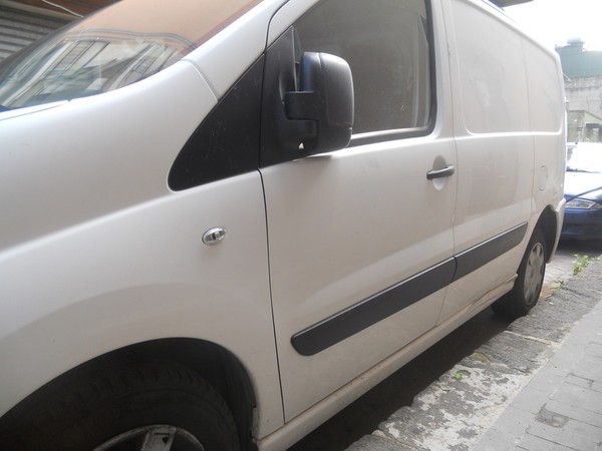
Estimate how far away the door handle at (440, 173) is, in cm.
179.9
